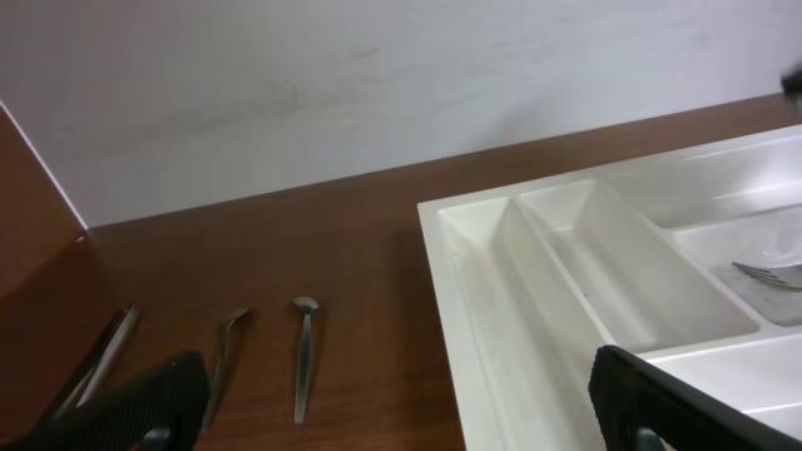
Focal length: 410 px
lateral move to align with the slim metal utensil seen at (305, 302): Left 9.4 cm.
the fork seen at (778, 277) separation from fingertips: 35.6 cm.
the slim metal utensil seen at (305, 302) depth from viewpoint: 39.2 cm.
